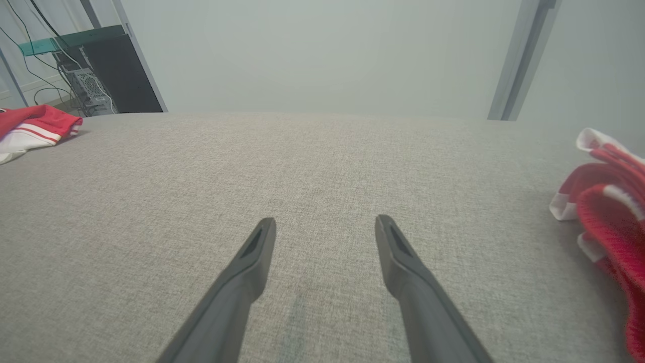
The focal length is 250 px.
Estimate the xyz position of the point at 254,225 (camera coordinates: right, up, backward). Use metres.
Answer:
(-0.048, -0.016, -0.178)

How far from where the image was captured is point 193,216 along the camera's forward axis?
0.190m

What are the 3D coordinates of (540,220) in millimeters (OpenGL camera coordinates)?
(149, -12, -164)

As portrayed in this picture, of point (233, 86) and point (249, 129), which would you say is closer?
point (249, 129)

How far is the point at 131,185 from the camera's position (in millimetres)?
231

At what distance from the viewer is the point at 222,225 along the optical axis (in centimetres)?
18.1

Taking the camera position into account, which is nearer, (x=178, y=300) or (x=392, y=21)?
(x=178, y=300)

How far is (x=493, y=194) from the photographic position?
0.187 meters

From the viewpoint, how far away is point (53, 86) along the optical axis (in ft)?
5.780

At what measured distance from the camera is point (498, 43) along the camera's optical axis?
492 mm

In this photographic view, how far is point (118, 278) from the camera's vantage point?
155 millimetres

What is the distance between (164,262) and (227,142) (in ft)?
0.552

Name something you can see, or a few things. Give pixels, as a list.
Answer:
- garment (35, 125)

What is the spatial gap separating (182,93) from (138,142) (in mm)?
587

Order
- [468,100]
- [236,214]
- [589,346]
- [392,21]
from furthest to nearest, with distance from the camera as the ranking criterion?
[468,100]
[392,21]
[236,214]
[589,346]

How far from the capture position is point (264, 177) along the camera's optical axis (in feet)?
0.734

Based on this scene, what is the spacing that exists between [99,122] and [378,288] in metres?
0.548

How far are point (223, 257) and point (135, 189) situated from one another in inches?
5.36
